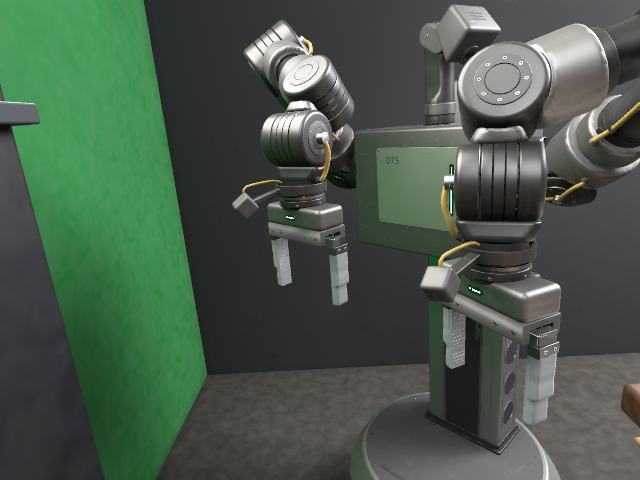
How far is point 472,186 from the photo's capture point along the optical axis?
36.2 centimetres

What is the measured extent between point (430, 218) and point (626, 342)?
166.8 centimetres

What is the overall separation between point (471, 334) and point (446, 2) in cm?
123.7

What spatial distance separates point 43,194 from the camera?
98.9 cm

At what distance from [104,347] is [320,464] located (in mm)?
815

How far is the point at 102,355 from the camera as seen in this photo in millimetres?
1183

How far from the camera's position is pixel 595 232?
70.80 inches

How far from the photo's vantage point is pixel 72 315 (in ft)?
3.494

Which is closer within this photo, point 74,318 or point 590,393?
point 74,318

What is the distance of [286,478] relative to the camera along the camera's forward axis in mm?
1409

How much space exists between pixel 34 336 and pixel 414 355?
184.9cm

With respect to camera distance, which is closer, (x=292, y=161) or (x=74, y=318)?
(x=292, y=161)

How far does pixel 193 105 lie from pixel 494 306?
1.601 meters

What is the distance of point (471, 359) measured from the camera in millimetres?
1113

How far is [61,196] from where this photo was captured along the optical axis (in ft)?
3.455

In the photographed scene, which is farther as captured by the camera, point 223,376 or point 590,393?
point 223,376

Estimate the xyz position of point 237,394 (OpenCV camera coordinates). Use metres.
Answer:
(-0.367, 0.688, 1.875)

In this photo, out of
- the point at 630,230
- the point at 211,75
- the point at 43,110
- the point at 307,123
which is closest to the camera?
the point at 307,123

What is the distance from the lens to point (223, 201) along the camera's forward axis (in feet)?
5.935

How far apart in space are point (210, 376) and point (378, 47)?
1.641 metres

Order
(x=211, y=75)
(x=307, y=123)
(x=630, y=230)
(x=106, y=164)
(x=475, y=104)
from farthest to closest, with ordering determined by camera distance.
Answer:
(x=630, y=230), (x=211, y=75), (x=106, y=164), (x=307, y=123), (x=475, y=104)

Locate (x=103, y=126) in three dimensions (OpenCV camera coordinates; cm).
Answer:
(-65.1, -34.1, 126.7)

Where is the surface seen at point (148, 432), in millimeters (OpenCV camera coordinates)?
(-578, 649, 1419)
